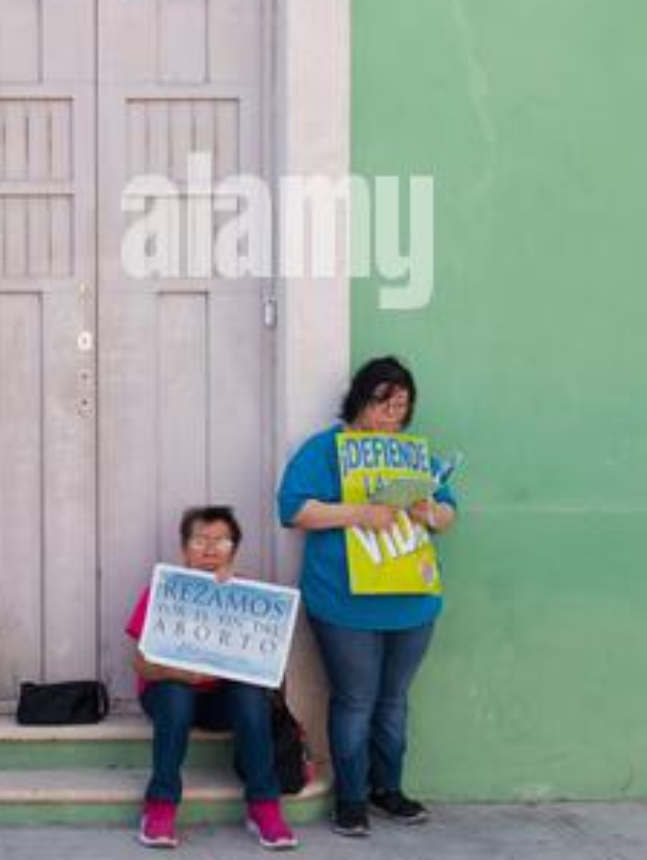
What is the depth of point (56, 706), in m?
6.988
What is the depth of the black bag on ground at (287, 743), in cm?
673.4
